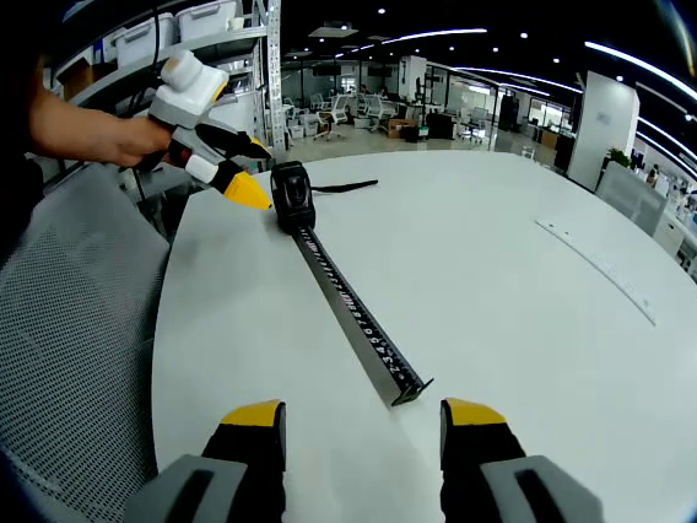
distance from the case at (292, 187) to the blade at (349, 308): 18.1 centimeters.
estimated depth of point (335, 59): 476.6 centimeters.
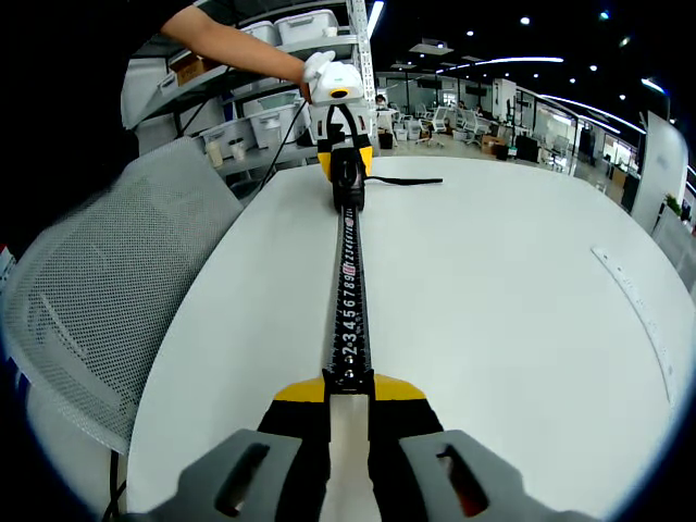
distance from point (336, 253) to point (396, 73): 649.4 centimeters.
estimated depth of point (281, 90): 174.3 centimeters.
